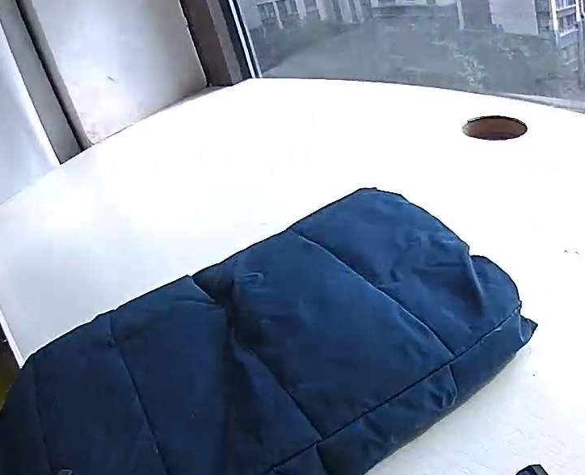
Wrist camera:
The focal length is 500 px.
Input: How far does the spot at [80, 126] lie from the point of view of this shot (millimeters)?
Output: 632 millimeters
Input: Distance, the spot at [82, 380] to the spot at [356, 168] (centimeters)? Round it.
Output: 23 centimeters
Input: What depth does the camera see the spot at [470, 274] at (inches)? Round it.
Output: 8 inches
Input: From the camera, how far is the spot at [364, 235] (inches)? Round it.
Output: 9 inches
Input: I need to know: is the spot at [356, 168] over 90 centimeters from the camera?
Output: No
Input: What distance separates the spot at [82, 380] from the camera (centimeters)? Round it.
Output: 20 centimeters
